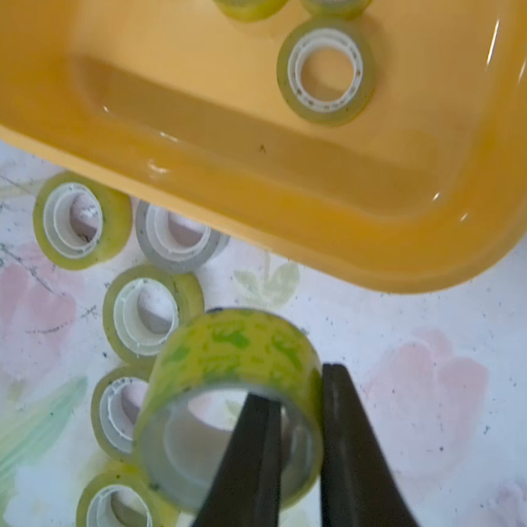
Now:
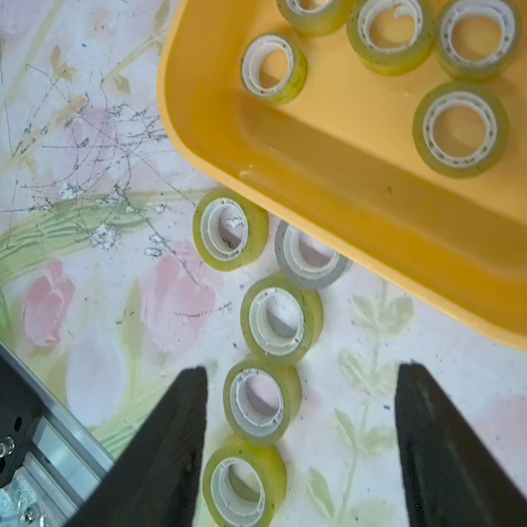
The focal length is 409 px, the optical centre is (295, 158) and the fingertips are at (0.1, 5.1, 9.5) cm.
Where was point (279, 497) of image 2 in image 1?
[169, 518]
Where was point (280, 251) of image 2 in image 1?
[142, 235]
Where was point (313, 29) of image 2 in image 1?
out of view
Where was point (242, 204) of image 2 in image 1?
[92, 187]
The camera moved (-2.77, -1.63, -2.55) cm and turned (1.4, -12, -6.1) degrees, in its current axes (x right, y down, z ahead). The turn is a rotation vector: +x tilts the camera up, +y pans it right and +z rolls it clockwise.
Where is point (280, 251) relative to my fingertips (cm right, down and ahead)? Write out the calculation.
In image 1: (142, 235)
Lens distortion: small
Without the rotation = (142, 235) rotated by (-1.4, 12, 6.1) degrees = (226, 229)
Parallax in x = 226 − 280 = -54 px
Pixels from centre = 226 − 295 = -69 px
Depth = (focal length × move right − pixels from centre × move ahead) / parallax = (409 × (-2.77) − (-69) × (-2.55)) / (-54) = (-1132.93 − 175.95) / (-54) = -1308.88 / (-54) = 24.2 cm
Right of the camera ≈ -0.9 cm
Down from the camera ≈ 5.2 cm
Offset = (right, down, depth) − fingertips = (-0.9, 5.2, 24.2) − (0.1, 5.1, 9.5) = (-1.0, 0.1, 14.7) cm
Between the fingers? no
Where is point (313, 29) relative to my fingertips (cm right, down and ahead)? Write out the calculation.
In image 1: out of view, so can't triangulate
Depth ≈ 25.9 cm
Right of the camera ≈ 1.1 cm
Down from the camera ≈ -7.6 cm
Offset = (right, down, depth) − fingertips = (1.1, -7.6, 25.9) − (0.1, 5.1, 9.5) = (1.0, -12.7, 16.4) cm
Between the fingers? no
